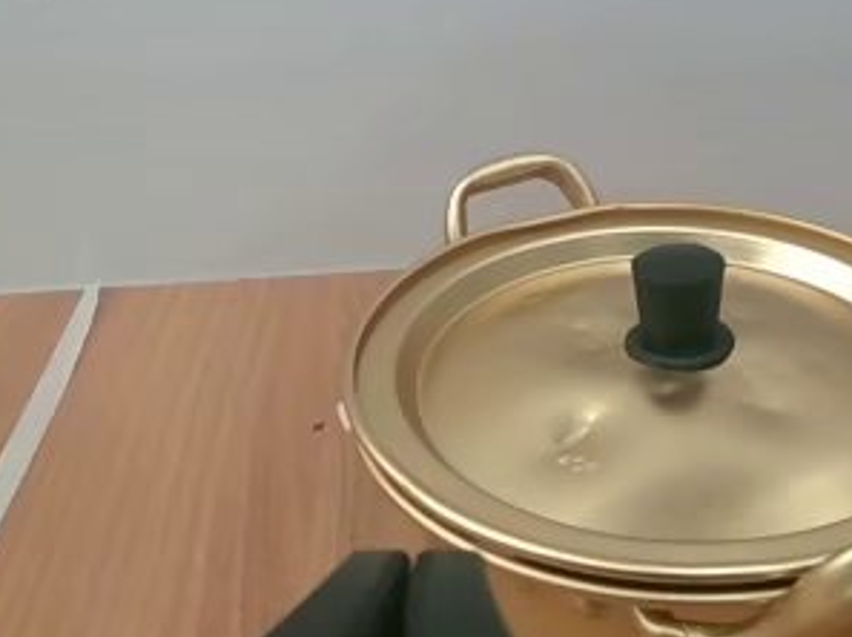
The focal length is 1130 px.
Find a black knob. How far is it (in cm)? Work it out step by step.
Pixel: (681, 337)
Edges: (679, 245), (679, 368)
Size in pixels = 368 - 245 = 123 px
Real size ≈ 3.1 cm
Distance = focal length × real size / size in pixels = 1130 × 3.1 / 123 = 28.5 cm
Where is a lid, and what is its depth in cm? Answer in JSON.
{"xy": [632, 394], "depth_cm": 27.3}
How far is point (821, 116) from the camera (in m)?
0.477
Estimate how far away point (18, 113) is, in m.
0.450
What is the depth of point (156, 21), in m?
0.436
